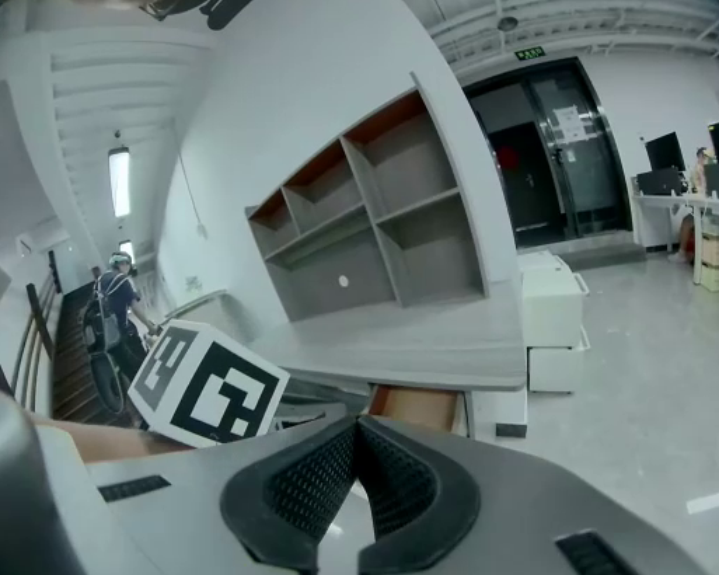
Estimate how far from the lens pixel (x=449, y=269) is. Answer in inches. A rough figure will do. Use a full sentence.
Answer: Pixel (x=449, y=269) has a depth from the camera of 25 in.
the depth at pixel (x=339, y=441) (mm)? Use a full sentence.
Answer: Pixel (x=339, y=441) lies at roughly 75 mm from the camera.
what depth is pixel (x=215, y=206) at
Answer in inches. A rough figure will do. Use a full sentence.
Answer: The camera sees pixel (x=215, y=206) at a depth of 50 in.
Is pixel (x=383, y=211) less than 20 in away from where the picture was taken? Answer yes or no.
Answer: No.
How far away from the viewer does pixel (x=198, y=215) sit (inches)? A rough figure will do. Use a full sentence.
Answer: From the viewpoint of this photo, pixel (x=198, y=215) is 58 in away.
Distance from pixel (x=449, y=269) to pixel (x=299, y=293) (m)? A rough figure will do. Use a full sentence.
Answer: The 3D distance between pixel (x=299, y=293) and pixel (x=449, y=269) comes to 0.73 m.
